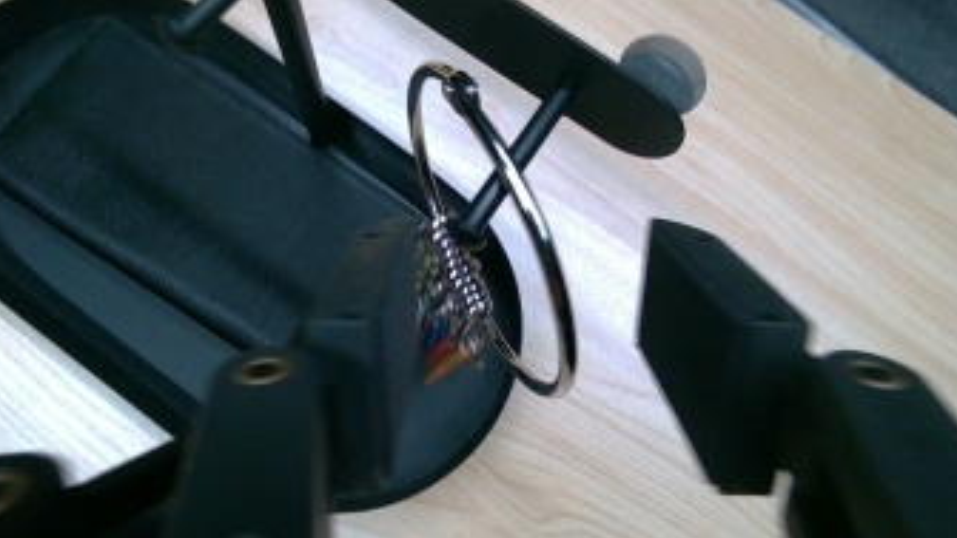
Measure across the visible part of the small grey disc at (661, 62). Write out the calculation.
Real size ≈ 4.7 cm
Edge pixels: (633, 42), (702, 93)
Apparent size = sqrt((702 - 633)^2 + (93 - 42)^2) = 86 px
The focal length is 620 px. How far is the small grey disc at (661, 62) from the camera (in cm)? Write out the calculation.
Depth = focal length * real size / apparent size = 620 * 4.7 / 86 = 33.9 cm
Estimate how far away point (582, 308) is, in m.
0.31
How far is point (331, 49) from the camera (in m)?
0.32
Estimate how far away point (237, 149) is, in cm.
30.4
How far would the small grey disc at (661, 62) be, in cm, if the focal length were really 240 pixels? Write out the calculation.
Depth = focal length * real size / apparent size = 240 * 4.7 / 86 = 13.1 cm
